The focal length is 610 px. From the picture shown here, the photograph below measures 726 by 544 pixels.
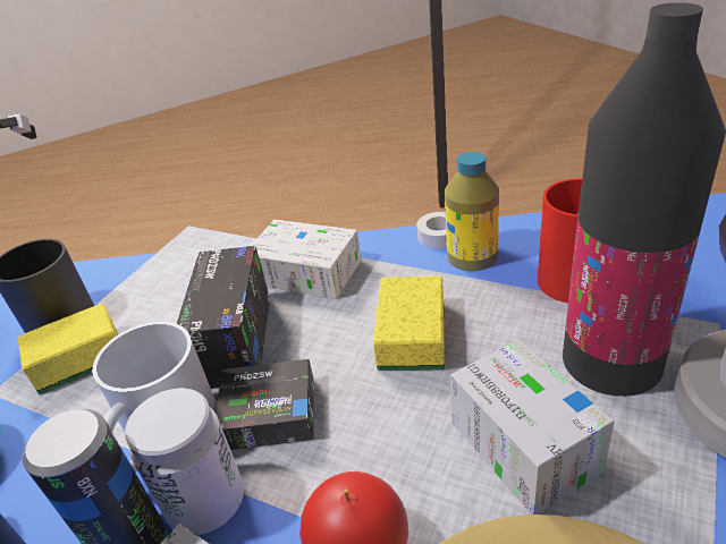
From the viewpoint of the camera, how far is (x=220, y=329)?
1.801ft

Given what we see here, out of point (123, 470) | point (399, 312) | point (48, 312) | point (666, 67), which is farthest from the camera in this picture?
point (48, 312)

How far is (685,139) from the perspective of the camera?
15.35 inches

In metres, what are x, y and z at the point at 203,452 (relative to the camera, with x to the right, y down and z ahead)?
(-0.112, 0.128, 0.428)

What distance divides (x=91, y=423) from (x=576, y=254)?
1.251ft

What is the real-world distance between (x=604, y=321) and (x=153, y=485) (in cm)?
36.6

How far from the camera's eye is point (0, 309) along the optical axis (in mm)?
743

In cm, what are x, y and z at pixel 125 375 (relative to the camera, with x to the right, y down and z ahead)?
(-21.0, 9.2, 53.6)

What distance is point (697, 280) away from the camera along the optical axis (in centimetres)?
64.0

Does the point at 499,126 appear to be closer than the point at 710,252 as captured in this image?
No

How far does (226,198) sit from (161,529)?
206.8 centimetres

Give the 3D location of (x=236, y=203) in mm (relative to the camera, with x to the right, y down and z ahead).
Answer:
(-499, -271, 2395)

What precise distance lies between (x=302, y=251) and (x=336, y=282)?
5.4 centimetres

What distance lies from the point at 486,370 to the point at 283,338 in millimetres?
239

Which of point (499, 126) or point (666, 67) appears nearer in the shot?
point (666, 67)

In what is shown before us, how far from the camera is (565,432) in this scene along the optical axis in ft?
1.424

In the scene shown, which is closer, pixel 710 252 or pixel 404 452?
pixel 404 452

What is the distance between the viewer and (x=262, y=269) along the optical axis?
0.699m

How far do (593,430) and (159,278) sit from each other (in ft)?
1.773

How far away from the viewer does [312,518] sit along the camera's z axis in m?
0.404

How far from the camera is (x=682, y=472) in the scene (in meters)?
0.467

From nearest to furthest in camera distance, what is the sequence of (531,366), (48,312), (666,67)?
1. (666,67)
2. (531,366)
3. (48,312)

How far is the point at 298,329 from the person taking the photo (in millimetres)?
651
